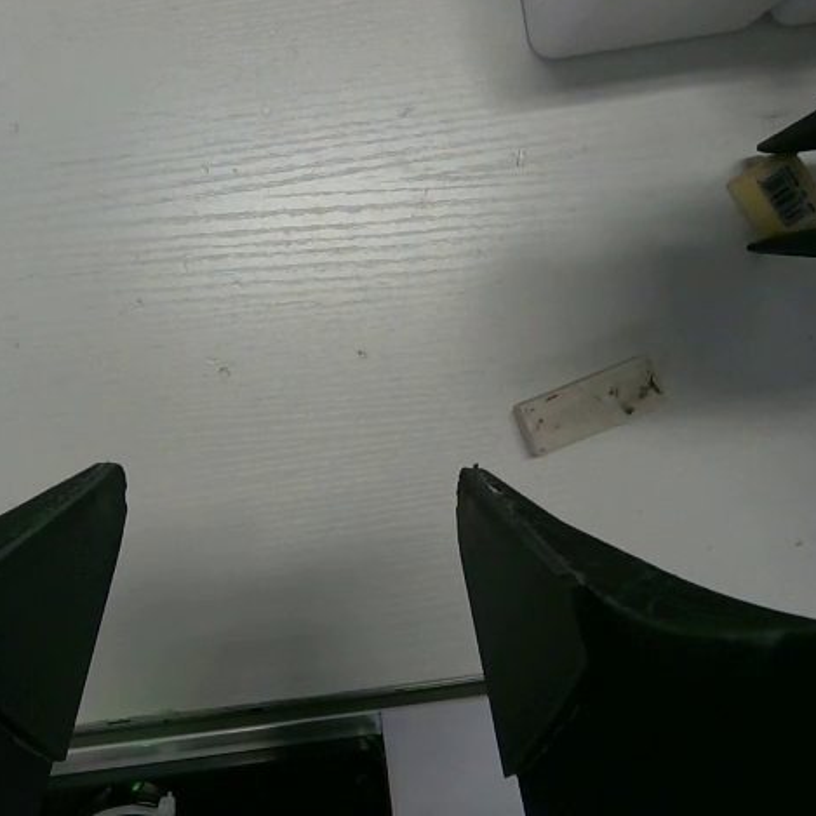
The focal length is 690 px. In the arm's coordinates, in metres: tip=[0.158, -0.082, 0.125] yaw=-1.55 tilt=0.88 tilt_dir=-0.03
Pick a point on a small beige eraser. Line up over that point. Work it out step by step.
Small beige eraser: pixel (775, 190)
Where the gripper would land: (283, 446)
Error right in the image ≈ 0.188 m
Error up in the image ≈ 0.098 m
Image right, in the arm's axes = (cos(yaw), sin(yaw)) = (cos(-1.55), sin(-1.55)) = (0.021, -1.000)
Image up, in the arm's axes = (-sin(yaw), cos(yaw)) = (1.000, 0.021)
Move = error right × image right + error up × image up = 0.188 × (0.021, -1.000) + 0.098 × (1.000, 0.021) = (0.102, -0.186) m
New position = tip + move = (0.158, -0.082) + (0.102, -0.186) = (0.260, -0.268) m
Length of the move = √(0.102² + (-0.186)²) = 0.212 m
Lined up before the move (within 0.02 m)? 0.212 ≥ 0.02, so no
